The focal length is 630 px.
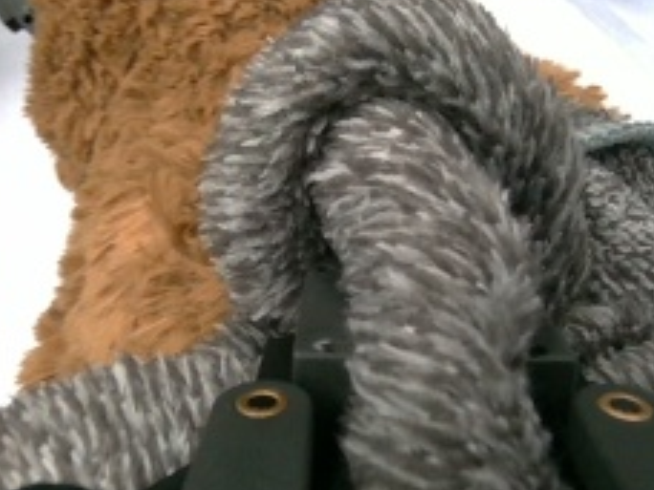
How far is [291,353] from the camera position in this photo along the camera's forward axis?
0.285 feet

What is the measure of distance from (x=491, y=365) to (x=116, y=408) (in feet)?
0.167

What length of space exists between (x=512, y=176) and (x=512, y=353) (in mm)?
28

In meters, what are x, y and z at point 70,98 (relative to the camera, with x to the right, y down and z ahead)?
(-0.074, -0.042, 0.183)

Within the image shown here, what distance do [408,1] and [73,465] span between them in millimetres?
76

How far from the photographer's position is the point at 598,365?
94 millimetres

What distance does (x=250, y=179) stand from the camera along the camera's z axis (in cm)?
8.8

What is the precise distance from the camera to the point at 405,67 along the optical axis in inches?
3.29

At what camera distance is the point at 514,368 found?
73mm

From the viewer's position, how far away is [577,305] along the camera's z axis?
10.2 cm

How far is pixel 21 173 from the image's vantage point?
31.8cm

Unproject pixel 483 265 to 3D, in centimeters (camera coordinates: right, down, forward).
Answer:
(1.9, 0.2, 7.6)

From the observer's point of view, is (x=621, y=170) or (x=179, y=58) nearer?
(x=621, y=170)

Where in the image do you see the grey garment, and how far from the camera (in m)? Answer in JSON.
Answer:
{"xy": [425, 202], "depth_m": 0.079}

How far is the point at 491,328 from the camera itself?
7.3cm

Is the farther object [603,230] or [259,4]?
[259,4]

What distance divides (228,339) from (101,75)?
0.112m

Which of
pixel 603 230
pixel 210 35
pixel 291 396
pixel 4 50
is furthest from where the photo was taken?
pixel 4 50
